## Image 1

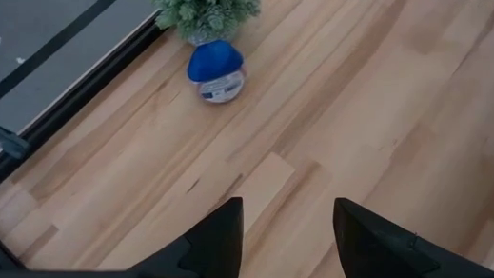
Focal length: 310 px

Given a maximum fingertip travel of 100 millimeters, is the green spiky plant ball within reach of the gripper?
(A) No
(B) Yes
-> A
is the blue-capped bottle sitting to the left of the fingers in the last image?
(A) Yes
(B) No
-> A
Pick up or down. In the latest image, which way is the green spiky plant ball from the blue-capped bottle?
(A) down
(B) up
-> B
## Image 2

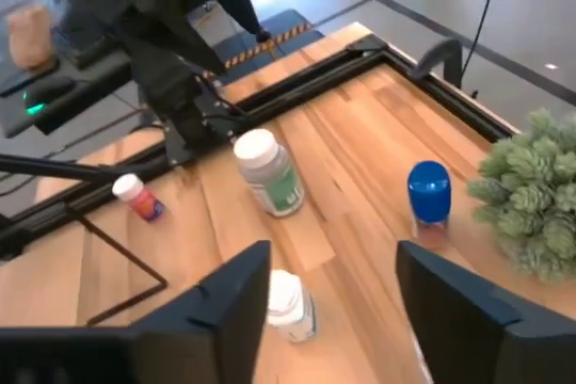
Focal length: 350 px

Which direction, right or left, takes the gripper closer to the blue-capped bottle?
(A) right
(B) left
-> A
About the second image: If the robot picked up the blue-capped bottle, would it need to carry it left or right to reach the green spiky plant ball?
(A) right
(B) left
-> A
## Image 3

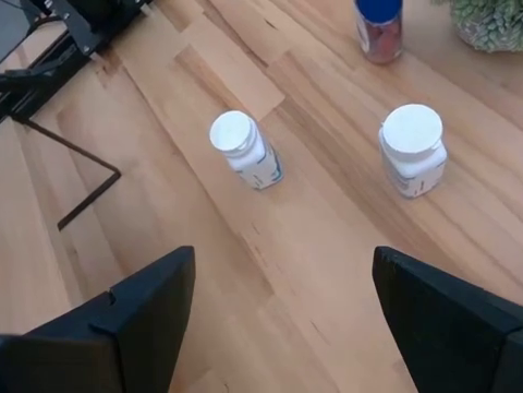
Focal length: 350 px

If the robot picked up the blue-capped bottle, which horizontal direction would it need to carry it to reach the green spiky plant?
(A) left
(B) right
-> B
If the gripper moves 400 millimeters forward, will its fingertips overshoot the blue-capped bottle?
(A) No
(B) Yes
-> B
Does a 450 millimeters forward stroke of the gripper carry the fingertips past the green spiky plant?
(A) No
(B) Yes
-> B
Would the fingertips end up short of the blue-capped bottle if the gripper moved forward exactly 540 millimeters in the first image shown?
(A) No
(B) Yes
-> A
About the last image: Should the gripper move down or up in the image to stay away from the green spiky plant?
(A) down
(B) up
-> A
